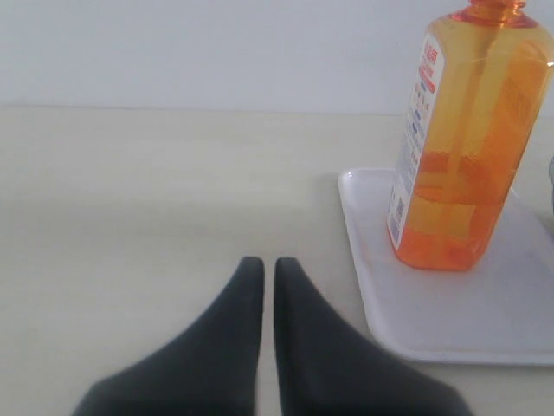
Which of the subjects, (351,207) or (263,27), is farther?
(263,27)

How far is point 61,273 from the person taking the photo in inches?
14.68

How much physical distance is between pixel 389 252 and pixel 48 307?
0.296 metres

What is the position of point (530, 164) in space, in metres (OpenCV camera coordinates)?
(0.321, -0.031, 0.540)

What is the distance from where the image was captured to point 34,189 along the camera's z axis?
478 millimetres

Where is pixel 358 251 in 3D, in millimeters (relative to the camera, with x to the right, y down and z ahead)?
(79, 59, 401)

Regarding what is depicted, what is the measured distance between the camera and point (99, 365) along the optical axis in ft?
0.988

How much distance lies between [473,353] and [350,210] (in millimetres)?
183

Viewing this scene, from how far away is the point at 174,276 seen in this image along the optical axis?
0.372 m

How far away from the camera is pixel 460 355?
12.31 inches

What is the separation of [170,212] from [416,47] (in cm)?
40.8

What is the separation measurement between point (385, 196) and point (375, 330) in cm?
18.8

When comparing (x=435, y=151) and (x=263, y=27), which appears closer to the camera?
(x=435, y=151)

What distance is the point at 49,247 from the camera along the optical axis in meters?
0.401

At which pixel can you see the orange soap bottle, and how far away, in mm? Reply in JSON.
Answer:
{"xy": [462, 144], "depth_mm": 325}

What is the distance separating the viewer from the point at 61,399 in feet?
0.921

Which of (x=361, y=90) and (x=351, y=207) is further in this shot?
(x=361, y=90)

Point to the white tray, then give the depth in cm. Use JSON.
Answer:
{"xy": [450, 321], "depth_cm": 33.9}

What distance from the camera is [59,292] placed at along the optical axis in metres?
0.355
